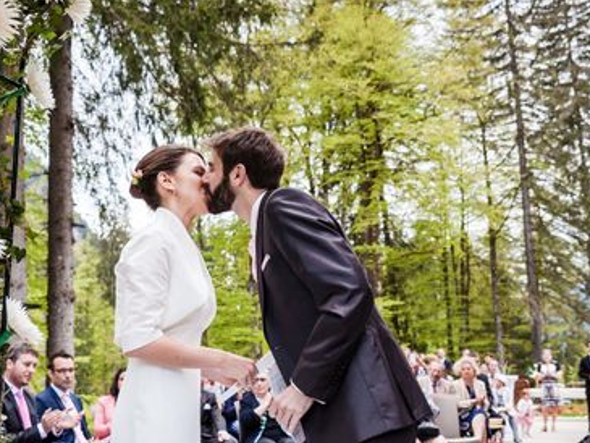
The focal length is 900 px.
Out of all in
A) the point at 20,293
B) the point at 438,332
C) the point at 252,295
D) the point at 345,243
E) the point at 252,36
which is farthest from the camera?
the point at 438,332

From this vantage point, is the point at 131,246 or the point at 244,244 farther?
the point at 244,244

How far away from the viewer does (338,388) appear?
252 cm

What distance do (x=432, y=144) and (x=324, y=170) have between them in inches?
97.5

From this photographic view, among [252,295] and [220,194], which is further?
[252,295]

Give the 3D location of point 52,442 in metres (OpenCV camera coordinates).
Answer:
(-1.90, 1.73, 6.84)

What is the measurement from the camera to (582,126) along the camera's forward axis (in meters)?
39.8

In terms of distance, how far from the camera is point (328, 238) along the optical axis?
2.56 meters

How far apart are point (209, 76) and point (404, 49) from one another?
955 cm

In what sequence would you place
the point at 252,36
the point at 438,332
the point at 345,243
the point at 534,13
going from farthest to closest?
the point at 534,13
the point at 438,332
the point at 252,36
the point at 345,243

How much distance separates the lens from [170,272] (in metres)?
3.08

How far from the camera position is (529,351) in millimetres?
38255

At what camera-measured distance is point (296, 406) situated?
8.18 feet

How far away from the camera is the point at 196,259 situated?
125 inches

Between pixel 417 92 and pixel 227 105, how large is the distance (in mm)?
9599

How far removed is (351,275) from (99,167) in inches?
399

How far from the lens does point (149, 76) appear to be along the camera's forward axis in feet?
37.5

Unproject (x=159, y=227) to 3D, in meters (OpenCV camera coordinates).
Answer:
(-0.48, 0.02, 3.13)

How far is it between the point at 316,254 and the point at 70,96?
8.41m

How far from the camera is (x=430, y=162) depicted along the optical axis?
69.2 feet

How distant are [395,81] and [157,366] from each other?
17.5 m

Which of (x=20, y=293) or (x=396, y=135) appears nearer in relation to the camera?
(x=20, y=293)

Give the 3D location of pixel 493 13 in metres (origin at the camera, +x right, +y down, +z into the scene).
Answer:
(6.94, -7.27, 33.02)
